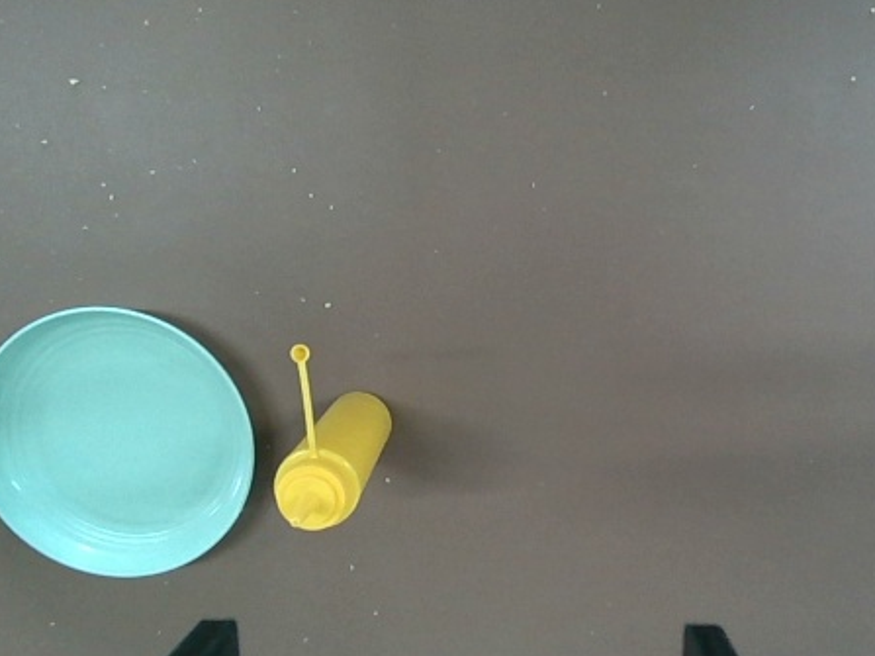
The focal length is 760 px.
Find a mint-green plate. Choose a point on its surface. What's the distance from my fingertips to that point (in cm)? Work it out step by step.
Where the fingertips would meet: at (468, 641), depth ≈ 16.4 cm
Mint-green plate: at (110, 431), depth ≈ 54.9 cm
Forward = object depth - fingertip depth = 54.9 - 16.4 = 38.5 cm
Right of the fingertips ≈ -28.6 cm
Down from the fingertips ≈ -1.2 cm
Distance = sqrt(forward^2 + right^2 + down^2) = sqrt(38.5^2 + (-28.6)^2 + (-1.2)^2) = 48.0 cm
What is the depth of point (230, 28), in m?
0.504
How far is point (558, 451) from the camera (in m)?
0.566
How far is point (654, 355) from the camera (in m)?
0.555
